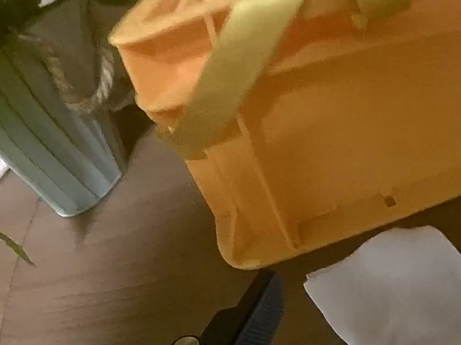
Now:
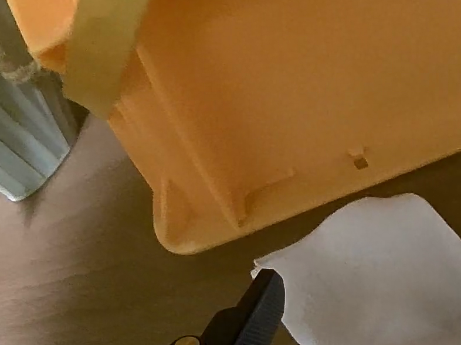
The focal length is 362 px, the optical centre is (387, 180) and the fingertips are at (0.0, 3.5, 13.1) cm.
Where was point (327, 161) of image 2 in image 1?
[363, 200]
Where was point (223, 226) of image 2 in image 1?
[281, 248]
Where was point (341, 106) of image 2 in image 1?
[377, 159]
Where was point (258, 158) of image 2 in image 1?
[310, 196]
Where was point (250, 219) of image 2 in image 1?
[303, 242]
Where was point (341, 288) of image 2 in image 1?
[372, 297]
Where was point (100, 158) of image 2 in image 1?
[154, 185]
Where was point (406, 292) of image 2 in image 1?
[423, 301]
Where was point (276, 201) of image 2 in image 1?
[324, 230]
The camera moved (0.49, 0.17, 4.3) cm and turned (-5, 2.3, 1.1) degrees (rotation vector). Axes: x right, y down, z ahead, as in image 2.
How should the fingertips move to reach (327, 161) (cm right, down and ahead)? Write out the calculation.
Match in image 1: (363, 200)
Lens distortion: small
With the camera's turn undone = (363, 200) rotated by (5, -2.3, -1.1) degrees = (348, 169)
Disparity in x = 348 - 327 = 21 px
Pixels from centre = 348 - 387 = -39 px
Depth = (focal length · move right - pixels from centre · move ahead) / disparity = (362 · 0.49 - (-39) · 4.3) / 21 = (177.38 - (-167.7)) / 21 = 345.08 / 21 = 16.4 cm
Right of the camera = (x - centre x) · depth / focal length = (327 - 387) · 16.4 / 362 = -2.7 cm
Down from the camera = (y - centre y) · depth / focal length = (161 - 180) · 16.4 / 362 = -0.9 cm
Offset = (right, down, depth) - fingertips = (-2.7, -0.9, 16.4) - (0.0, 3.5, 13.1) = (-2.7, -4.4, 3.3) cm
Would the fingertips close on that exact spot? no
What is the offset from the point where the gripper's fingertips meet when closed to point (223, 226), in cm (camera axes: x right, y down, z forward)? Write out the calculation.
Match in image 1: (281, 248)
Lens distortion: too large to triangulate
Estimated depth ≈ 13.7 cm
Right of the camera ≈ -6.8 cm
Down from the camera ≈ 1.9 cm
Offset = (right, down, depth) - fingertips = (-6.8, 1.9, 13.7) - (0.0, 3.5, 13.1) = (-6.8, -1.6, 0.6) cm
Would the fingertips close on that exact spot? no
